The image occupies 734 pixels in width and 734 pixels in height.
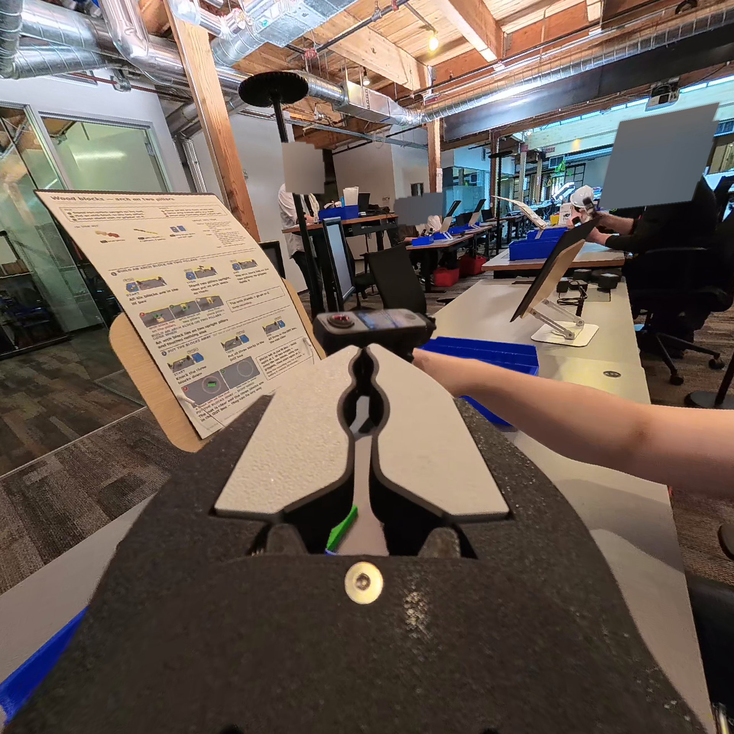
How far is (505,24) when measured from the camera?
4425 millimetres

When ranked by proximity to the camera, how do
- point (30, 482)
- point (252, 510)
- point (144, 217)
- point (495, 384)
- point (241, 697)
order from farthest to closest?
1. point (30, 482)
2. point (144, 217)
3. point (495, 384)
4. point (252, 510)
5. point (241, 697)

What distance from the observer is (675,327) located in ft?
6.638

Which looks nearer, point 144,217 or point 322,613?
point 322,613

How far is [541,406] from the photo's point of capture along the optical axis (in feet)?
1.195

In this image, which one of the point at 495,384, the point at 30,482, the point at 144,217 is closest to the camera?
the point at 495,384

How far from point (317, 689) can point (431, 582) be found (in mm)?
21

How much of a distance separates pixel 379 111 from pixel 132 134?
11.163ft

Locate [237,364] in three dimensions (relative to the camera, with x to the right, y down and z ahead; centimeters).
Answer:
(-22.6, -0.4, 53.5)

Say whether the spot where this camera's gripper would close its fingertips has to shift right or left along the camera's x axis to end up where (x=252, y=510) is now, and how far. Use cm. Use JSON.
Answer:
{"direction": "left", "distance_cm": 2.3}

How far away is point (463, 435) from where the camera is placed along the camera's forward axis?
8.3 centimetres

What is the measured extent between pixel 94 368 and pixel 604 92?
8018 mm

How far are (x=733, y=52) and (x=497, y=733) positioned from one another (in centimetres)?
728.3

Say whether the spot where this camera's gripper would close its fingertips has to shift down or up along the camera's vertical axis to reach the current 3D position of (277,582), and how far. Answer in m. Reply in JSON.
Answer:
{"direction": "down", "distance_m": 0.042}

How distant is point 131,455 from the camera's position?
1.962 m

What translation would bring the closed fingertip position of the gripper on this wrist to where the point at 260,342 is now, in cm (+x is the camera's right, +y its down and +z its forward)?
(-19.8, -3.8, 43.2)

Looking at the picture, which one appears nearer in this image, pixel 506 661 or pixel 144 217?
pixel 506 661

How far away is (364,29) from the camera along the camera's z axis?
155.07 inches

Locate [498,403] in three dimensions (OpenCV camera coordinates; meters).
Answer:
(0.156, 0.043, 0.364)

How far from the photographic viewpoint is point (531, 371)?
2.363ft

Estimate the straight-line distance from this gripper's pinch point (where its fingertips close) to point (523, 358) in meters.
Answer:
0.710

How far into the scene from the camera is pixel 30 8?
6.706 ft

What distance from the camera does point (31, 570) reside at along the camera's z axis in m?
1.297

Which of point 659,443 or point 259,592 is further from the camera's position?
point 659,443

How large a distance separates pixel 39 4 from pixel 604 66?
647.9 cm

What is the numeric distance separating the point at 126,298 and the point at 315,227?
96.61 inches

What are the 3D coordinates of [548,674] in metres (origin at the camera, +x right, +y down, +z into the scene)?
(0.024, 0.041, 0.041)
